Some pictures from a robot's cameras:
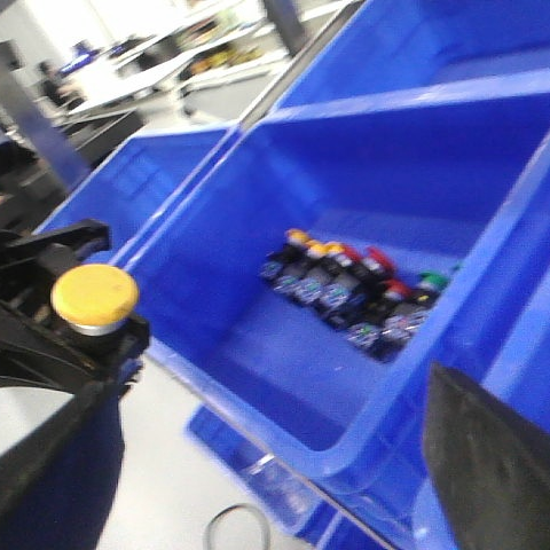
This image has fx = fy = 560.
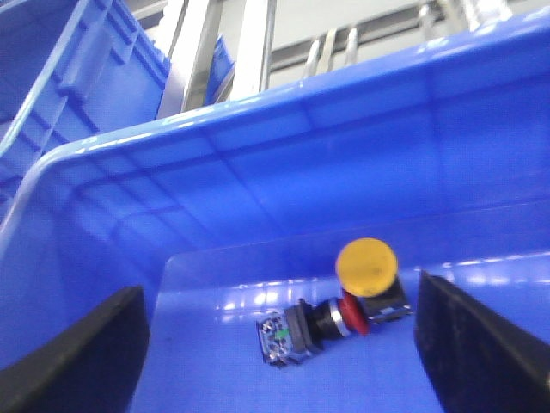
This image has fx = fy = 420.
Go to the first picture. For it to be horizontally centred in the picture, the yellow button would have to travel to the right.
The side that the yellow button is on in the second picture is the right.
